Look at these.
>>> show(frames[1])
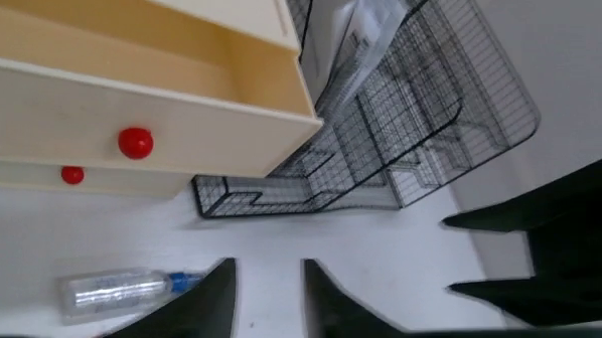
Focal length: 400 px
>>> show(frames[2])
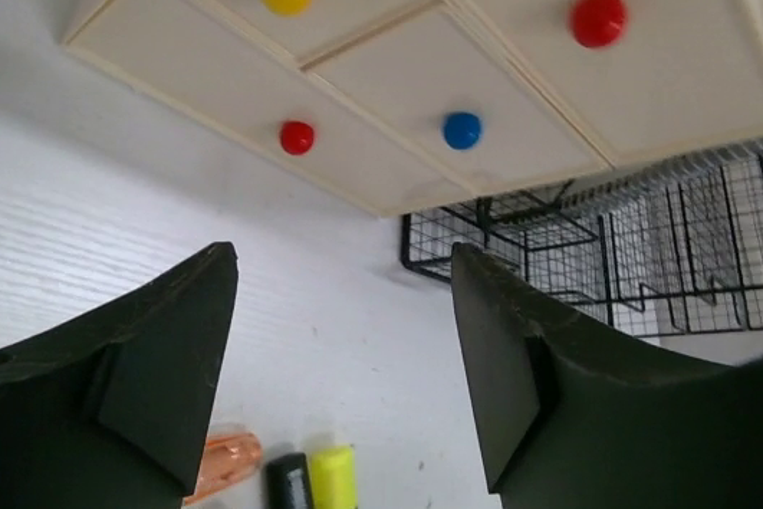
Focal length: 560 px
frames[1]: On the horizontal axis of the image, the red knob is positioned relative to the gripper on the left.
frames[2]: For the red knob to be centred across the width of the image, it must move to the left.
